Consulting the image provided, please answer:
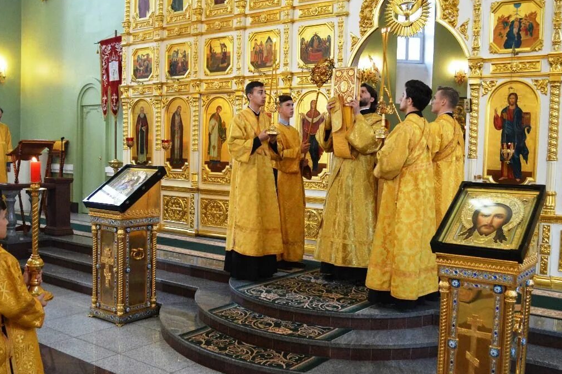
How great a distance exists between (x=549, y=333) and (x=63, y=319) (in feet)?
15.8

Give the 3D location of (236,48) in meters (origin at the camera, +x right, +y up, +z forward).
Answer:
(-0.72, 2.27, 9.65)

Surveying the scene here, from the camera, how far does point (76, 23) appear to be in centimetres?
1354

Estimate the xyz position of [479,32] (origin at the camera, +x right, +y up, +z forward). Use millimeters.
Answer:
(2417, 1878, 7239)

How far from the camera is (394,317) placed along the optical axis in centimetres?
502

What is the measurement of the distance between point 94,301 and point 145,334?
887mm

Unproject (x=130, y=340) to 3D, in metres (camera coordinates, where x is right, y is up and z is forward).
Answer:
(-1.46, -1.49, 5.61)

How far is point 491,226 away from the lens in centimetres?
386

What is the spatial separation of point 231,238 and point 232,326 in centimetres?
130

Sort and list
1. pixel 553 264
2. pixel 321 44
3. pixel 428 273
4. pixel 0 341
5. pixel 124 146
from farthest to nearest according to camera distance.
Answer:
pixel 124 146, pixel 321 44, pixel 553 264, pixel 428 273, pixel 0 341

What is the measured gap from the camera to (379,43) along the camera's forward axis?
34.0 feet

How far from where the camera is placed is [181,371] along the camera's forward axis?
4.83 m

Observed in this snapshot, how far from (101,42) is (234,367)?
9.72m

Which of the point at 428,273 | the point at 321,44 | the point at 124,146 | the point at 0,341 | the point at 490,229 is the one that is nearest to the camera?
the point at 0,341

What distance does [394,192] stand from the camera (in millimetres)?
5001

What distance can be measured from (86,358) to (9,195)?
4.82 meters

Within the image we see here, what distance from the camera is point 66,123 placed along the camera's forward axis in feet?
45.1

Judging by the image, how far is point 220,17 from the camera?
990 cm

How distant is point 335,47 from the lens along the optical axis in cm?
850

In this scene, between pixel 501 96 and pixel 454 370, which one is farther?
pixel 501 96

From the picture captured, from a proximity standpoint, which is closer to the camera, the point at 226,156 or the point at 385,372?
the point at 385,372

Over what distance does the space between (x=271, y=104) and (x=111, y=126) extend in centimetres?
485

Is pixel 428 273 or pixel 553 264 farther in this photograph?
pixel 553 264
